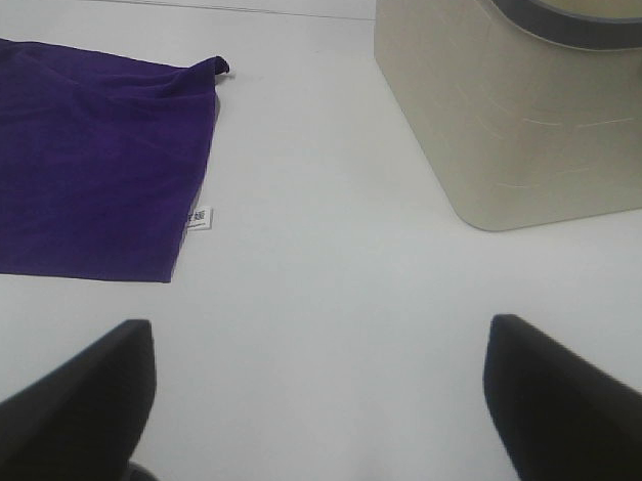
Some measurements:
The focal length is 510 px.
Query: How far away does the spot at (77, 264) sit from the point where this was shot?
Result: around 40.6 centimetres
Query: Give the depth of the spot at (114, 53) relative to the camera.
Result: around 58.8 centimetres
Query: How far away does the spot at (631, 274) sit from the point where this was shot?
Result: around 42.0 centimetres
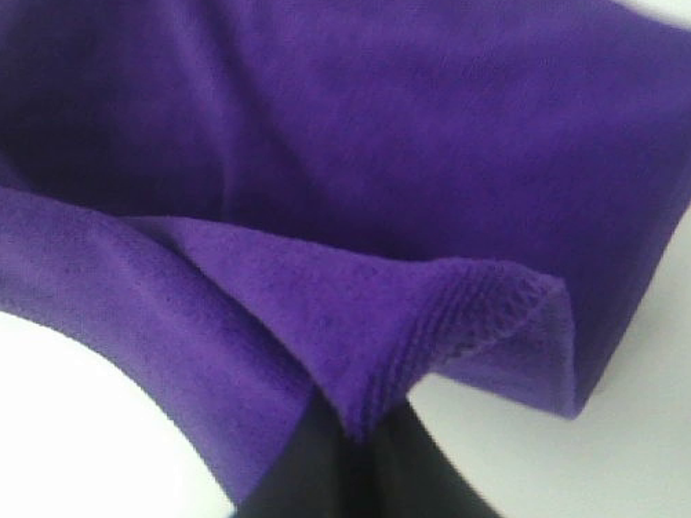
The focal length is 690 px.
Query: How far away does the spot at (497, 159) sit from the point where this was shot?
Result: around 22.9 centimetres
Query: Give the depth of the spot at (629, 112) relative to the camera.
Result: around 21.8 centimetres
Query: How far away does the spot at (396, 407) sit from the point where this was shot?
Result: around 10.5 centimetres
